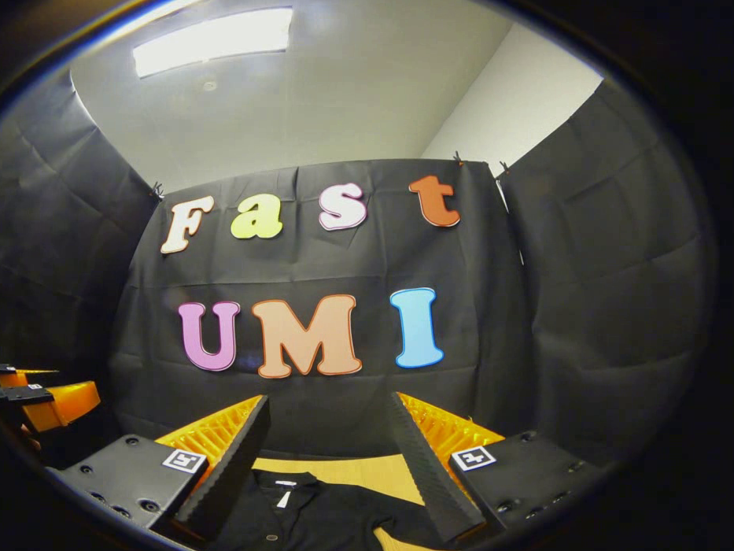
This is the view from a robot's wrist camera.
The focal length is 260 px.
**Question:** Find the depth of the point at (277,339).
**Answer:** about 82.4 cm

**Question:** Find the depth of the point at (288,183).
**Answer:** about 106.0 cm

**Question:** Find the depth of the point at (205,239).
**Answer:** about 93.7 cm

